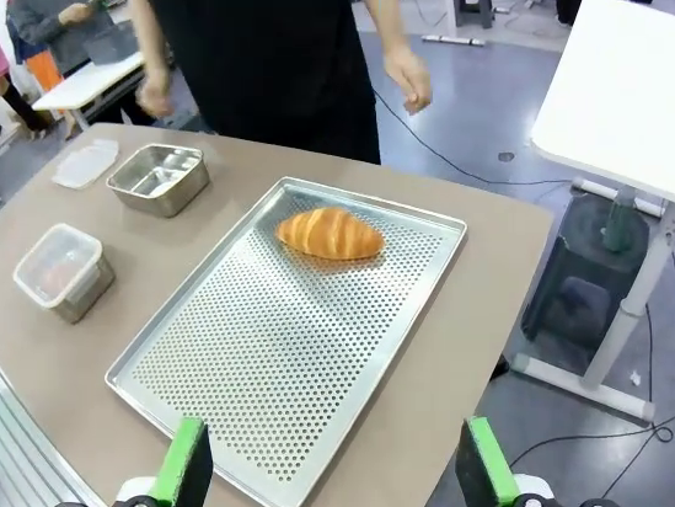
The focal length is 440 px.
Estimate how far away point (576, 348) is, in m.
1.326
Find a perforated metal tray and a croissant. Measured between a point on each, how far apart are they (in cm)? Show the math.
Perforated metal tray: at (276, 341), depth ≈ 50.6 cm
Croissant: at (330, 234), depth ≈ 53.6 cm
Offset across the image ≈ 14.2 cm
Depth offset = 53.6 - 50.6 = 3.0 cm
Total distance = √(offset across the image² + depth offset²) = √(14.2² + 3.0²) = 14.5 cm
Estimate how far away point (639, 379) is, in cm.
119.7
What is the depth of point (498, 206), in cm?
56.8
